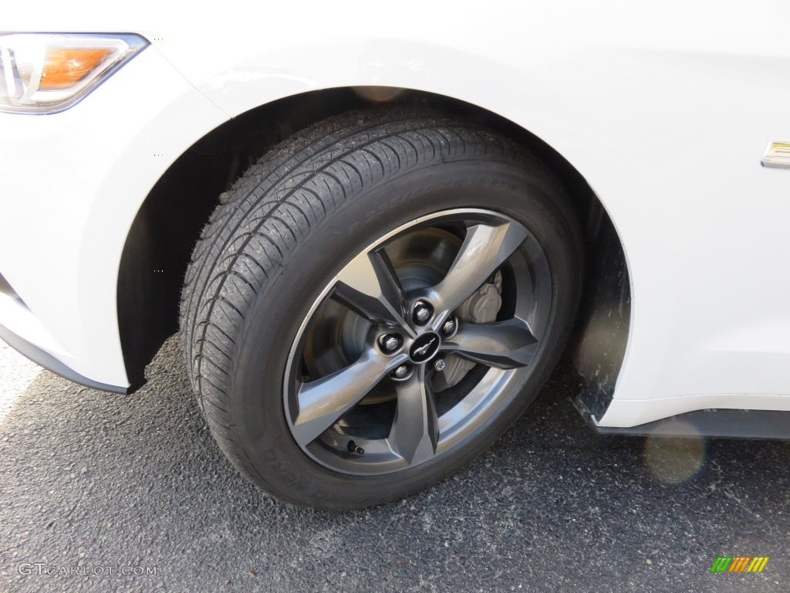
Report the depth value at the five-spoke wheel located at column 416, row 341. That's 145.4 cm.
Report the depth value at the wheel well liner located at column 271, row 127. That's 140.3 cm.
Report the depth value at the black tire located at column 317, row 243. That's 126.3 cm.
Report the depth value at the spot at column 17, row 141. That's 119.6 cm.
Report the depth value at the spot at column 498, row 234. That's 139.8 cm.
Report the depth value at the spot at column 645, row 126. That's 123.3 cm.
